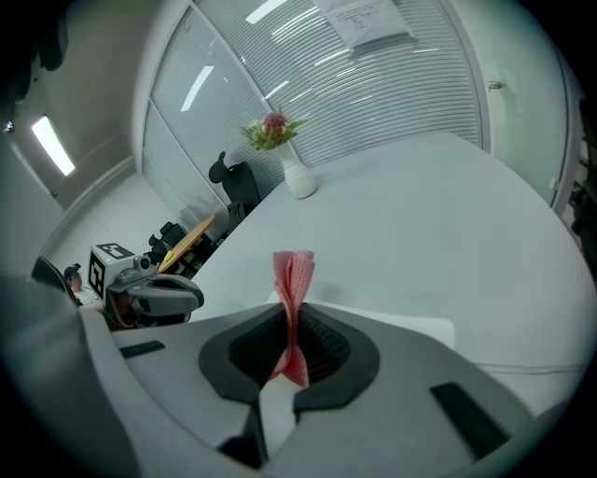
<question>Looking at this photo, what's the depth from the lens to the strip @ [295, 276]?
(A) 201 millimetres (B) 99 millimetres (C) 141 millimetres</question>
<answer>B</answer>
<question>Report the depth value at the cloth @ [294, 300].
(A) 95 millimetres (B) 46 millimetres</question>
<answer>A</answer>
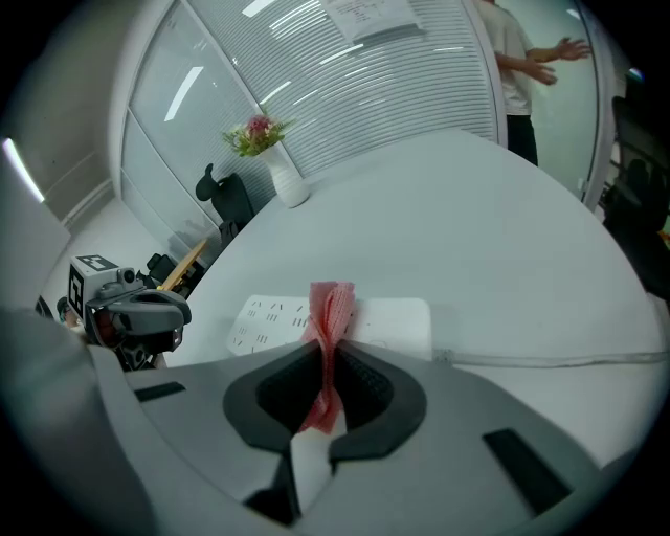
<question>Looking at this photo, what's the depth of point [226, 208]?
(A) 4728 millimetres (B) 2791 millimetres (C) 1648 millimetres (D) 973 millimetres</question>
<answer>D</answer>
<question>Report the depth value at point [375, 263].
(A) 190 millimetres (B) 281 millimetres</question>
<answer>A</answer>
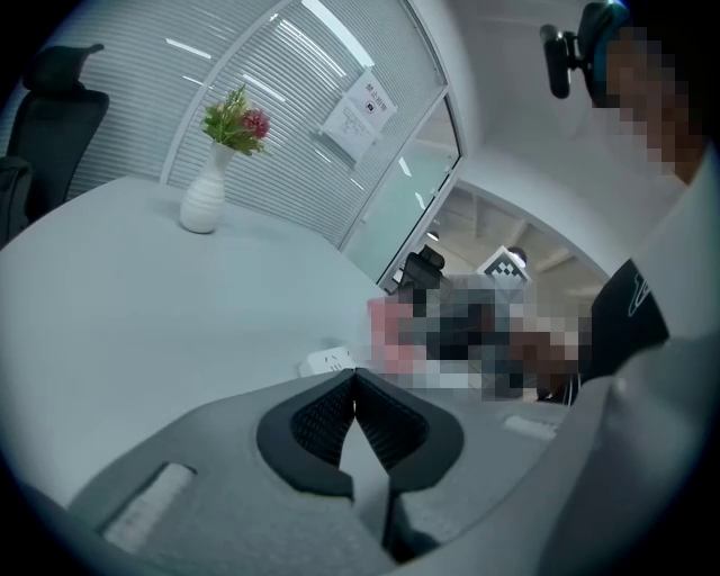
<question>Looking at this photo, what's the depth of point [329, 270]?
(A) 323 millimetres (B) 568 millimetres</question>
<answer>B</answer>
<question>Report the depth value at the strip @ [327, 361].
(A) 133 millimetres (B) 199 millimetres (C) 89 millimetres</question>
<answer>B</answer>
